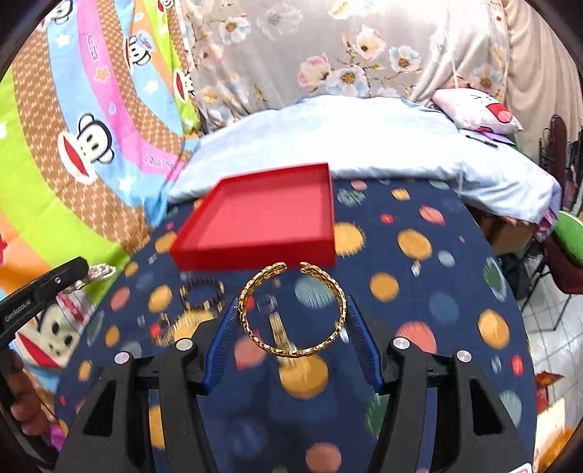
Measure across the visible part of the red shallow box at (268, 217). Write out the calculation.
Real size ~ 25.1 cm
Edge pixels: (186, 221), (333, 214)
Apparent size = sqrt((333 - 186)**2 + (221 - 214)**2) = 147 px
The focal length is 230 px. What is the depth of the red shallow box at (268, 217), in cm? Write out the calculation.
Depth = focal length * real size / apparent size = 230 * 25.1 / 147 = 39.3 cm
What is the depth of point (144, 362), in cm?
6.4
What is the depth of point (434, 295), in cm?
22.2
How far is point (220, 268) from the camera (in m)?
0.31
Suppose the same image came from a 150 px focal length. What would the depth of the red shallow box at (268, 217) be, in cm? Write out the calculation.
Depth = focal length * real size / apparent size = 150 * 25.1 / 147 = 25.6 cm
